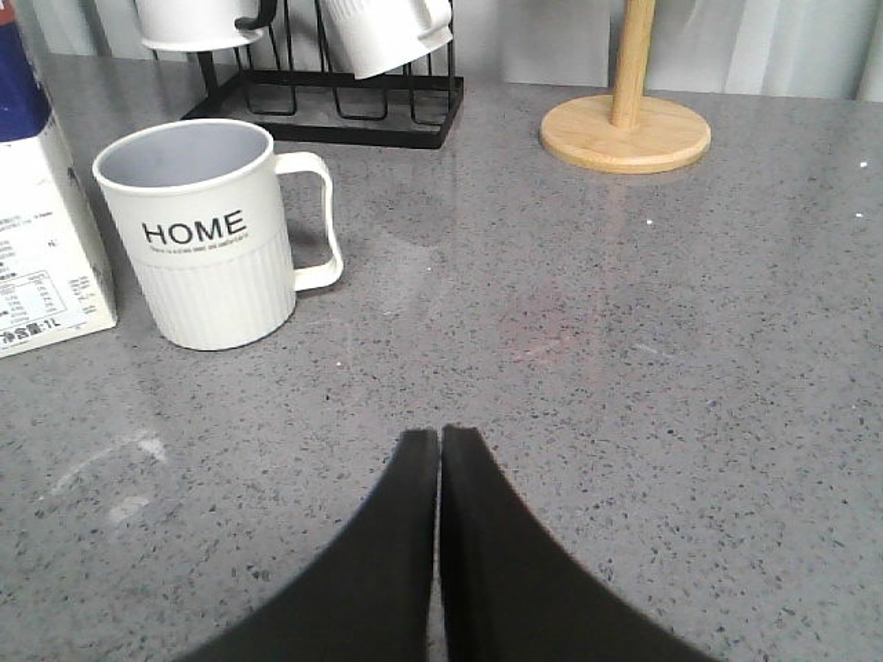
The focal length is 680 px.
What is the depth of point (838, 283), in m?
0.391
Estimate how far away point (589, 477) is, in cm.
28.8
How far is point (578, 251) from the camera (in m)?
0.427
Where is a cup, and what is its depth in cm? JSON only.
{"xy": [191, 192], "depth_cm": 30.3}
